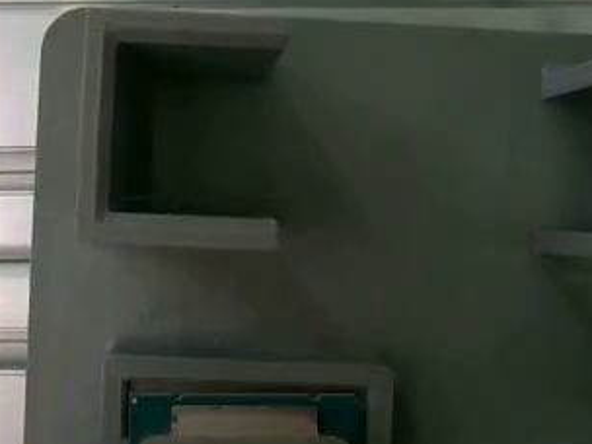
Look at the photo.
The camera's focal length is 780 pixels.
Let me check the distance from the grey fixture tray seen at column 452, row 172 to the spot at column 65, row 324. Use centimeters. 8.9 cm
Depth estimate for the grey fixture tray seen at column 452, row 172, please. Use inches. 6.7 in
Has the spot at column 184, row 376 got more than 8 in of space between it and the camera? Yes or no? no
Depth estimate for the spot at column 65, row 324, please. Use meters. 0.160 m
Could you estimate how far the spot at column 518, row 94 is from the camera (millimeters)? 171 mm
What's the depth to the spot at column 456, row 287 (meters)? 0.171 m
